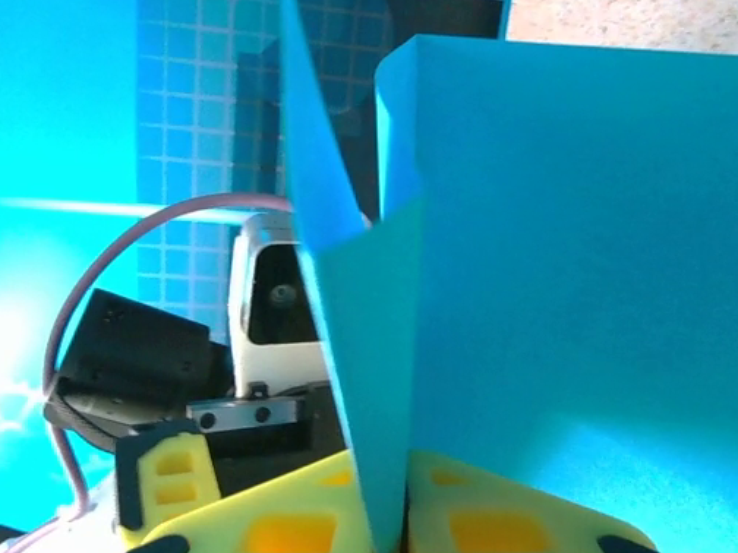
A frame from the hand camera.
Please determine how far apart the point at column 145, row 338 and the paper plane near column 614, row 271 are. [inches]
7.9 in.
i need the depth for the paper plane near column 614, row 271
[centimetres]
18.1 cm.
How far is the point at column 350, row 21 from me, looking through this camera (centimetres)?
65.6 cm.
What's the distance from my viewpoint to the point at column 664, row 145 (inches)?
7.2 in.
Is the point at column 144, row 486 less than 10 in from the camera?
Yes.
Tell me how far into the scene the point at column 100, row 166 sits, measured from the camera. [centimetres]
66.7 cm.
